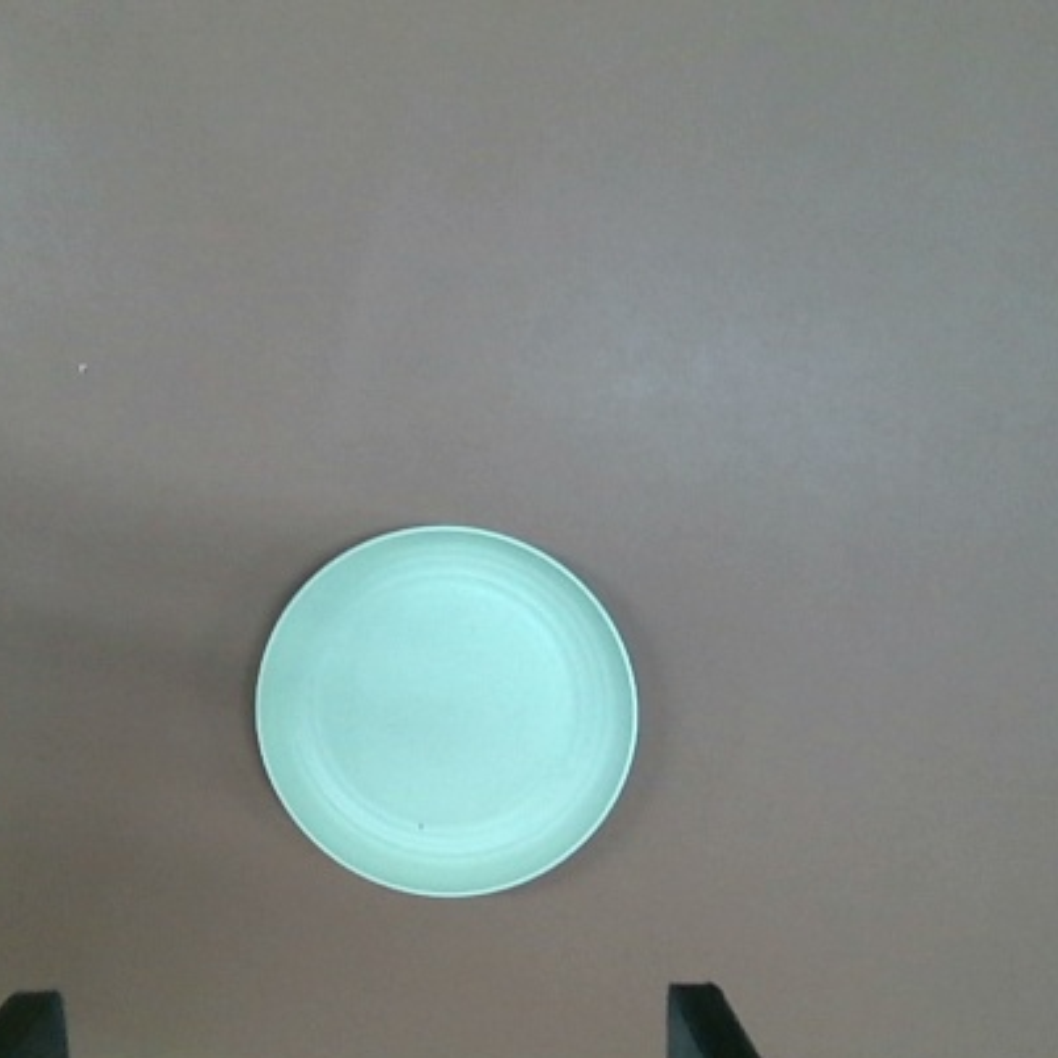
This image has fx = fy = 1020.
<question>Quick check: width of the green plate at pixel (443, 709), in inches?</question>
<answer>8.8 in</answer>
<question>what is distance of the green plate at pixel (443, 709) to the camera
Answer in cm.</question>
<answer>61.8 cm</answer>
